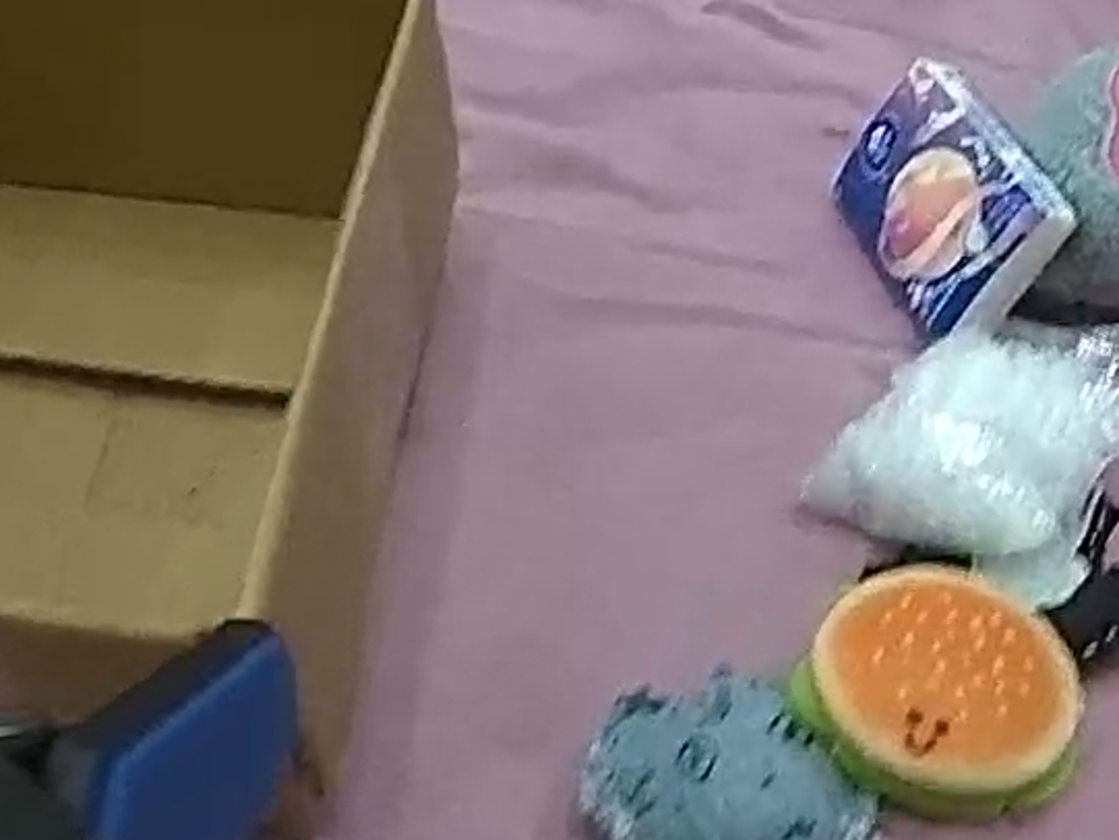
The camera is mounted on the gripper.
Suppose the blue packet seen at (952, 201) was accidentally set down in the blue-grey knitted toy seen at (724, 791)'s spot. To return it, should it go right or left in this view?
right

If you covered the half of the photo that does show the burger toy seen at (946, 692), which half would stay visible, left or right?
left

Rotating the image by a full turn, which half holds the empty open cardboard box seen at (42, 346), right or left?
left

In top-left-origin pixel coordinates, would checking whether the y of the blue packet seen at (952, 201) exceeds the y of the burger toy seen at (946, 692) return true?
no

